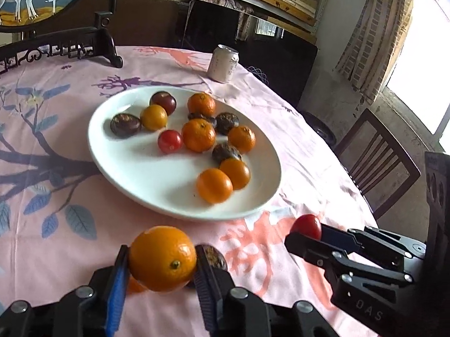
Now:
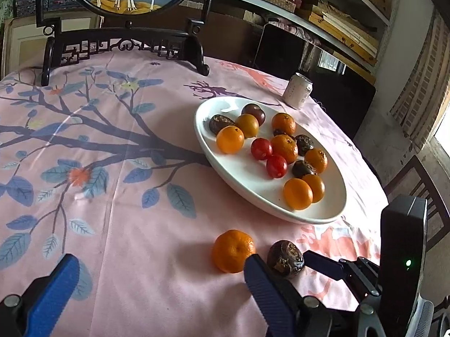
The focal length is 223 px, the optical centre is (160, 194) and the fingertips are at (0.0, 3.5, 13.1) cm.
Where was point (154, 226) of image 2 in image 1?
[54, 255]
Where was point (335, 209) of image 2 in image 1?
[266, 192]
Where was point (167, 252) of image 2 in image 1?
[69, 279]
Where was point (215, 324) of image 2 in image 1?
out of view
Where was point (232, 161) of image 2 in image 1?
[133, 163]
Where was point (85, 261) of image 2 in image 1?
[1, 301]
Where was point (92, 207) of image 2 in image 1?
out of view
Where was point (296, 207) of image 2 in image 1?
[214, 201]
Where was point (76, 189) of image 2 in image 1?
out of view
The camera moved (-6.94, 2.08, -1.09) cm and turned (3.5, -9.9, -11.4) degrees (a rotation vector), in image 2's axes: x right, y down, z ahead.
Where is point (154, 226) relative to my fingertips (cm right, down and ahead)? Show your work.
Same point in image 1: (54, 255)
Lens distortion: too large to triangulate
Estimated depth ~ 20.6 cm
Right of the camera = (x - centre x) * depth / focal length = (154 - 160) * 20.6 / 223 = -0.6 cm
Down from the camera = (y - centre y) * depth / focal length = (226 - 194) * 20.6 / 223 = 3.0 cm
Offset = (right, down, depth) - fingertips = (-0.6, 3.0, 20.6) - (0.0, 3.5, 13.1) = (-0.6, -0.5, 7.5) cm
Is that point where the fingertips would close? no
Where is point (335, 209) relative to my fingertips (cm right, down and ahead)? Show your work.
Same point in image 1: (266, 192)
Lens distortion: too large to triangulate
Estimated depth ~ 22.8 cm
Right of the camera ~ 23.0 cm
Down from the camera ~ 2.1 cm
Offset = (right, down, depth) - fingertips = (23.0, 2.1, 22.8) - (0.0, 3.5, 13.1) = (23.0, -1.4, 9.7) cm
Is that point where the fingertips would close? no
